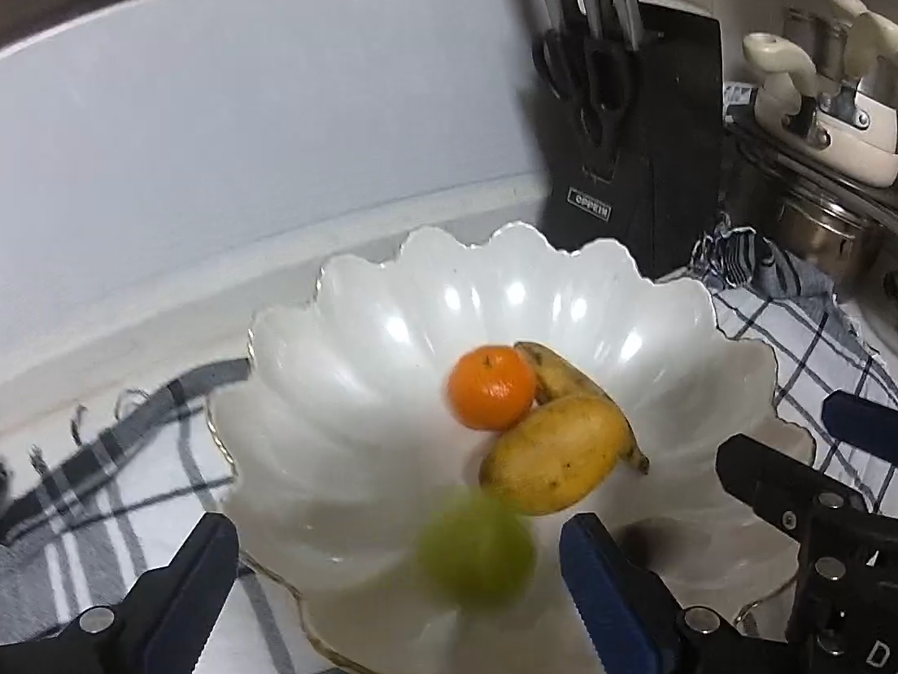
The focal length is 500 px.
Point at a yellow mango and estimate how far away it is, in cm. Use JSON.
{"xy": [551, 453], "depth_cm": 21.2}
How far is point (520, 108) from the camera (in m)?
0.356
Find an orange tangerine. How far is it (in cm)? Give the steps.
Pixel: (493, 387)
Opposite edges: (450, 409), (533, 368)
Apparent size = sqrt((533 - 450)**2 + (409 - 368)**2) = 93 px
Real size ~ 4.9 cm
Depth = focal length * real size / apparent size = 500 * 4.9 / 93 = 26.3 cm
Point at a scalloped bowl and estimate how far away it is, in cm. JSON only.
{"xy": [372, 361], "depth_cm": 29.7}
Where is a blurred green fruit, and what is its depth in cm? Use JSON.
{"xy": [476, 557], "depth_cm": 18.8}
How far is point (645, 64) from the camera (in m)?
0.230
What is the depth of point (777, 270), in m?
0.361
